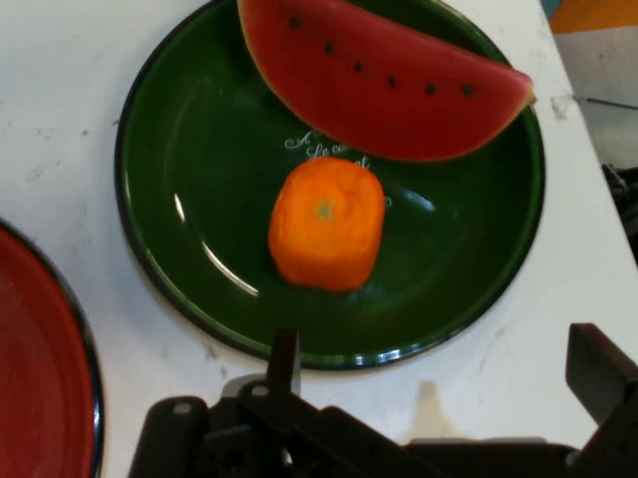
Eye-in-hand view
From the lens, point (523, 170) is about 32.5 centimeters away.
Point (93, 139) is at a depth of 35.0 centimeters.
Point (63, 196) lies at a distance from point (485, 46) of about 25.1 centimeters.
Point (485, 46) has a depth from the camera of 34.2 centimeters.
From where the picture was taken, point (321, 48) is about 30.4 centimeters away.
